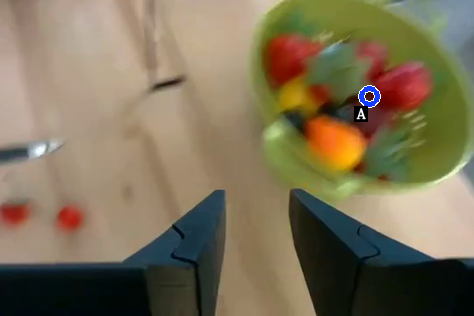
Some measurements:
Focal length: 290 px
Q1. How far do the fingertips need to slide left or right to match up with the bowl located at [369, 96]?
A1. 8 cm right.

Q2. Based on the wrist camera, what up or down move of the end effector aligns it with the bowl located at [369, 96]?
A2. 3 cm up.

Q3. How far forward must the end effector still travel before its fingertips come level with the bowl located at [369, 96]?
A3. 9 cm.

